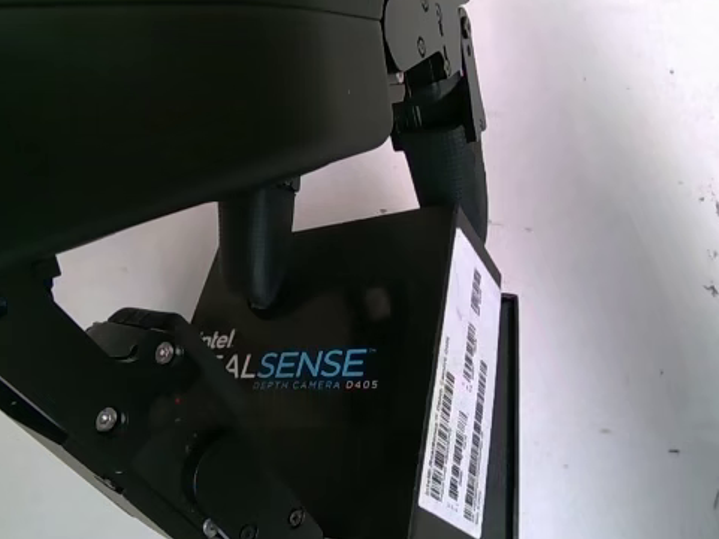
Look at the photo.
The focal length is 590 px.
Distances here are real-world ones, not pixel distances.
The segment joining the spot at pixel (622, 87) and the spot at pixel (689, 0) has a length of 6.9 cm.
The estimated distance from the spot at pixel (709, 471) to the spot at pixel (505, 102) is 18.0 cm.
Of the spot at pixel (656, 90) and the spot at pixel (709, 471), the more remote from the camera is the spot at pixel (656, 90).
